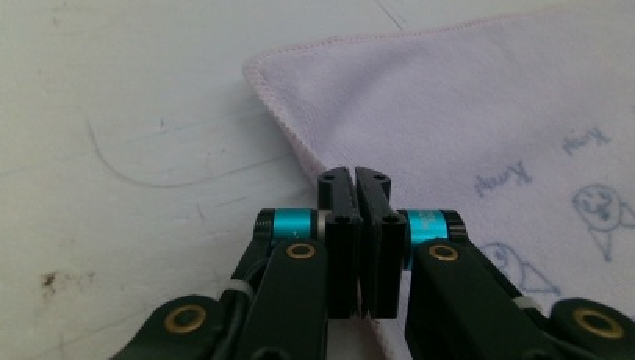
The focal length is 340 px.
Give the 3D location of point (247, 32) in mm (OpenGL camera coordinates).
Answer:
(-32, 67, -154)

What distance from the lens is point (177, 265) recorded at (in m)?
0.10

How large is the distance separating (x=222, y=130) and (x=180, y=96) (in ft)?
0.08

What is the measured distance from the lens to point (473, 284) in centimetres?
6.1

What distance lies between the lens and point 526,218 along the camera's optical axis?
0.406 ft

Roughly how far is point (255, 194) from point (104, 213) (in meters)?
0.05

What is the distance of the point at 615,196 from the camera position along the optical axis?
0.446 ft

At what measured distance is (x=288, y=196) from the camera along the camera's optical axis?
11.5 cm

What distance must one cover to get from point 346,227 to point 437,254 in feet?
0.06

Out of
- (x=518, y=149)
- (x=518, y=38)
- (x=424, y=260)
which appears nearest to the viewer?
(x=424, y=260)

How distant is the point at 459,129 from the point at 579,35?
0.12 m

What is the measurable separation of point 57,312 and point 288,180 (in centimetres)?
7.3

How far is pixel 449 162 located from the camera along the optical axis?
0.13 m

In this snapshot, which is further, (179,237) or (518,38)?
(518,38)

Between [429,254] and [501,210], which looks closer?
[429,254]

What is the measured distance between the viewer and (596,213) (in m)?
0.13

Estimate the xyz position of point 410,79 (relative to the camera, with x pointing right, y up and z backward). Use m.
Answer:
(0.042, 0.046, -0.154)

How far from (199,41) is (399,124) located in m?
0.09

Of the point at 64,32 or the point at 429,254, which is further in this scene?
the point at 64,32

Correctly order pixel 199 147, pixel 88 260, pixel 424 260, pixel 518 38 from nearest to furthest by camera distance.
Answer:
pixel 424 260 → pixel 88 260 → pixel 199 147 → pixel 518 38

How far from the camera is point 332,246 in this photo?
0.07 meters

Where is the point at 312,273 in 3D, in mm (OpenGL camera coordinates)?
(-1, -17, -63)

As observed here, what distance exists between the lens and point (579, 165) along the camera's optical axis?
142 mm
